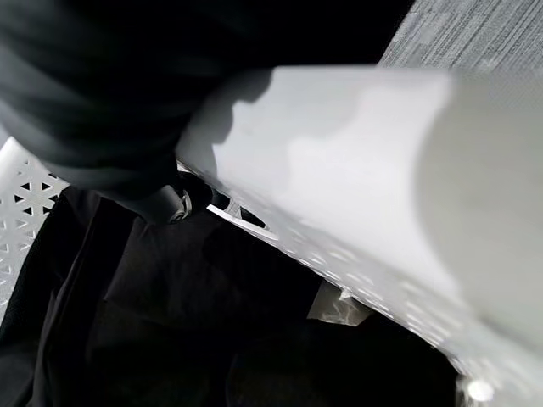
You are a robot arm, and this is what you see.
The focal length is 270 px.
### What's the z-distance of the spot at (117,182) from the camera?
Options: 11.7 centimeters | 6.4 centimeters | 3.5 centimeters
6.4 centimeters

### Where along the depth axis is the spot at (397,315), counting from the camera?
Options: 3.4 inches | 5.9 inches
3.4 inches

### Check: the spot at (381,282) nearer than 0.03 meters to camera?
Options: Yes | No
No

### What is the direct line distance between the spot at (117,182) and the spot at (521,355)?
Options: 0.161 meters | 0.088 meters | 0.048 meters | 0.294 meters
0.088 meters

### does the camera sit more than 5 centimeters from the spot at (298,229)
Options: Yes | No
Yes

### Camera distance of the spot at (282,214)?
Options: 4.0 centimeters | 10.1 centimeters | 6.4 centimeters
6.4 centimeters

